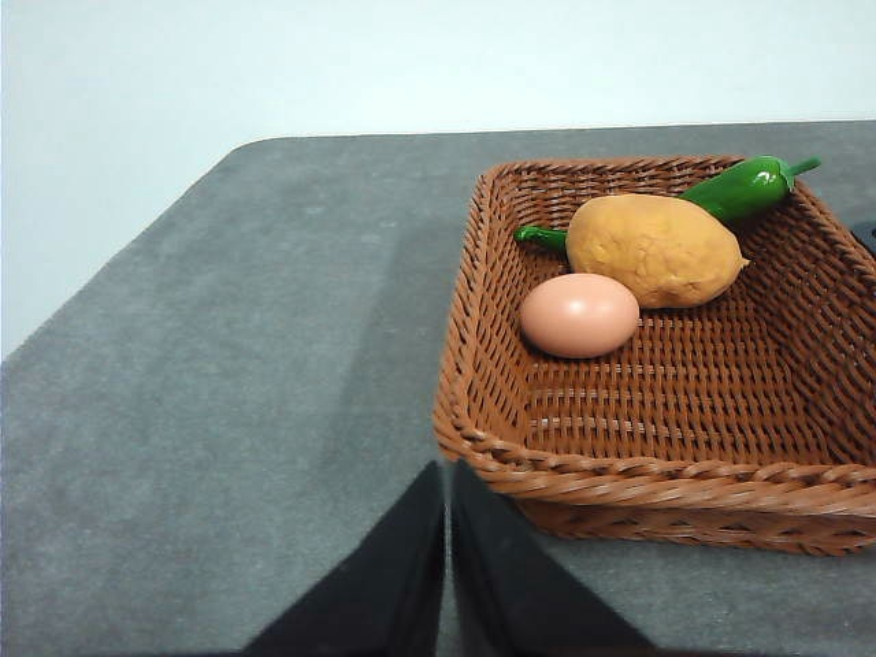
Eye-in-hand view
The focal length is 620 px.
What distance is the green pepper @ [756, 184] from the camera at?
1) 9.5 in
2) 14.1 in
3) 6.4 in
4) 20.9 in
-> 2) 14.1 in
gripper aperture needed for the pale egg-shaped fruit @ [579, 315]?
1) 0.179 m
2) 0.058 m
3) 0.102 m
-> 2) 0.058 m
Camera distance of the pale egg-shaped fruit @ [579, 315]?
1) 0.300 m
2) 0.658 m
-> 1) 0.300 m
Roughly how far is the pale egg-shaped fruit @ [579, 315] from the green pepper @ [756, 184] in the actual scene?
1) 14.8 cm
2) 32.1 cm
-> 1) 14.8 cm
